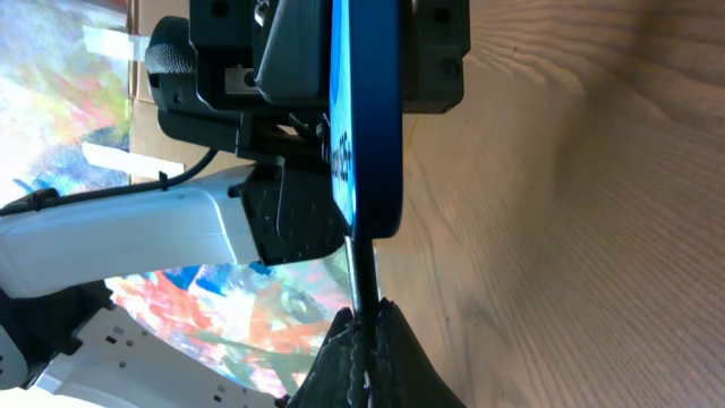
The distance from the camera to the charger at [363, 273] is 8.9 cm.
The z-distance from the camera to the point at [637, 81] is 21.8 cm.
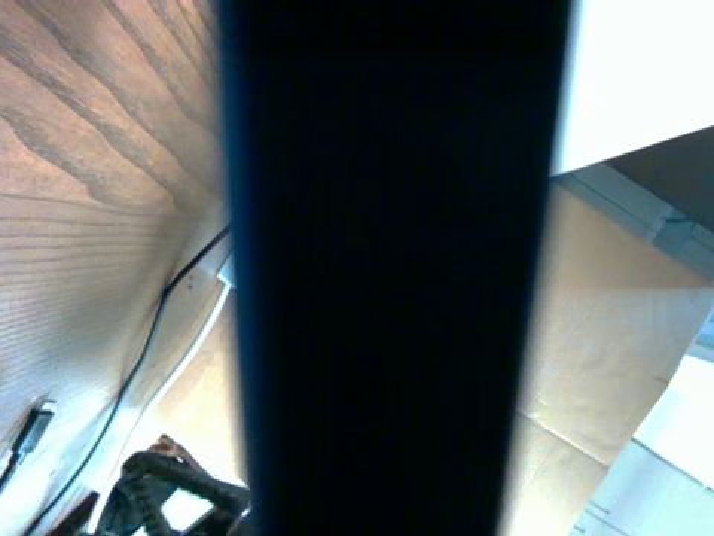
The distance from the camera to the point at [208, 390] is 95.7 cm.
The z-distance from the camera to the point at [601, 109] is 64.5 cm.
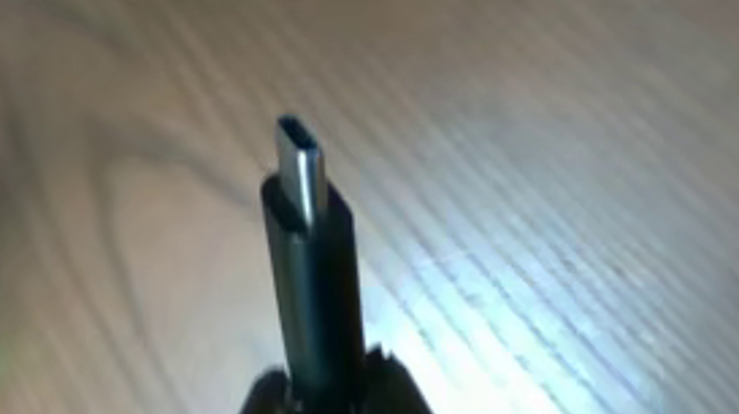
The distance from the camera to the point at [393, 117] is 24.9 cm.
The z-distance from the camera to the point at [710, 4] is 20.7 cm.
